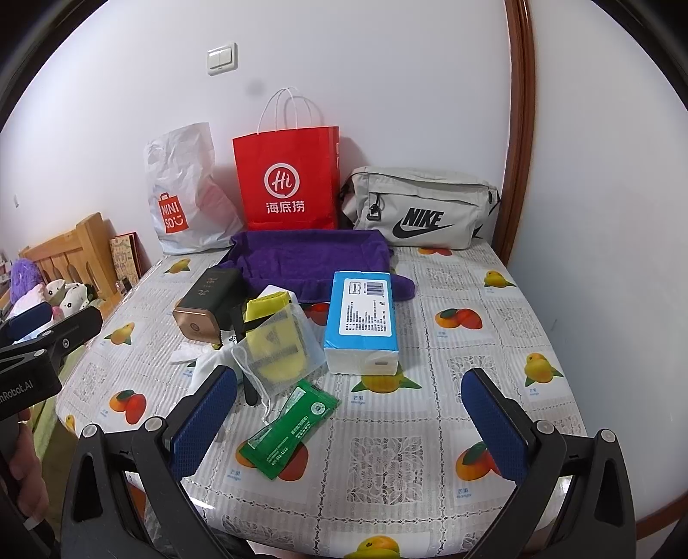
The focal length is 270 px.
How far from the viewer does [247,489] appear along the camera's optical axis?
8.16 inches

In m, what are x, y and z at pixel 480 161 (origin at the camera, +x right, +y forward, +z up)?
(0.367, 0.616, 0.366)

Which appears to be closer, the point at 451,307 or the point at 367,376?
the point at 367,376

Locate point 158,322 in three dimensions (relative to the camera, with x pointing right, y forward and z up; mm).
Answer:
(-364, 407, -58)

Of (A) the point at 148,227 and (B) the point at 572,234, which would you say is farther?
(A) the point at 148,227

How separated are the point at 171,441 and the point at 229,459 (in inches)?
9.64

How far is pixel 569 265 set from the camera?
0.44 metres

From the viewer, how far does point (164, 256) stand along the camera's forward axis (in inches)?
24.38

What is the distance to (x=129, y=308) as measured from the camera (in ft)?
1.43

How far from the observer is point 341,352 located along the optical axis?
308mm

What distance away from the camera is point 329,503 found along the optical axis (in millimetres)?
201

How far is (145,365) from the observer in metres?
0.33

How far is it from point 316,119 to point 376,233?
0.34 m

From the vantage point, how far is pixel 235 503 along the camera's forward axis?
0.19m

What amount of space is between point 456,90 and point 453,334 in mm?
614

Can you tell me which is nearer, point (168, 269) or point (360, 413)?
point (360, 413)

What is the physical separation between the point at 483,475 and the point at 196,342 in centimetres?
44.6

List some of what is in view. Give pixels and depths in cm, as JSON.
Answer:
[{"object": "pouch", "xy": [277, 344], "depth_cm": 31.9}, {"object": "green packet", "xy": [287, 430], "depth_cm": 26.7}, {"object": "tissue pack", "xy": [363, 317], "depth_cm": 34.0}]
